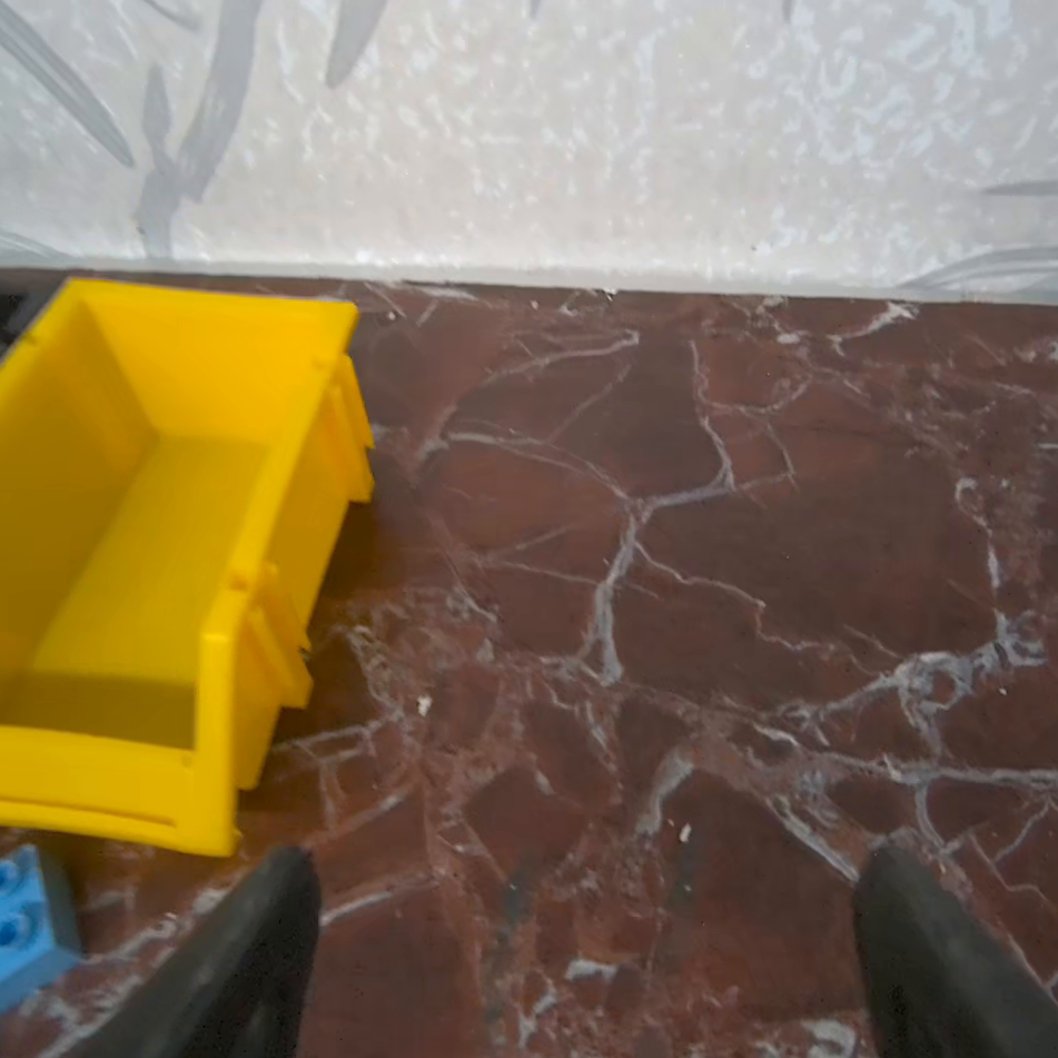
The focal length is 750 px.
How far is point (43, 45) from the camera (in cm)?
39.8
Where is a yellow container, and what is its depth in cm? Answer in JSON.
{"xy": [65, 604], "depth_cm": 30.1}
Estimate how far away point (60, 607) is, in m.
0.300
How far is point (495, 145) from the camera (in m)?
0.427
